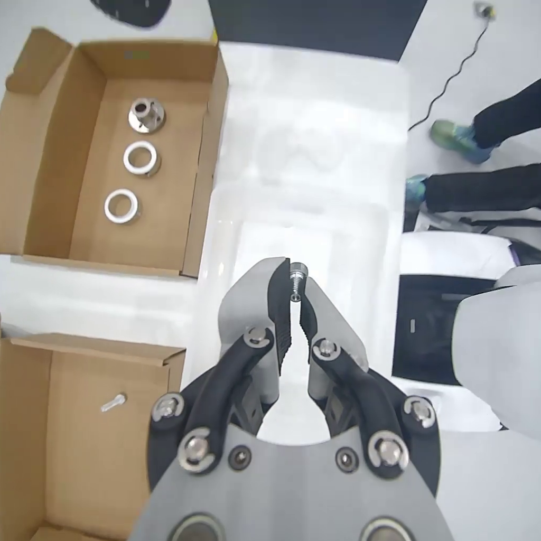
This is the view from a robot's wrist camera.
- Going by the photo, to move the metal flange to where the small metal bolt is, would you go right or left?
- Right
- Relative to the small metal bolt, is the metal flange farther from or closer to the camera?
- Farther
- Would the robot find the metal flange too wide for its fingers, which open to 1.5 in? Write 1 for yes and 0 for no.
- 1
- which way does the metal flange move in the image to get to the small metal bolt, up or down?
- Down
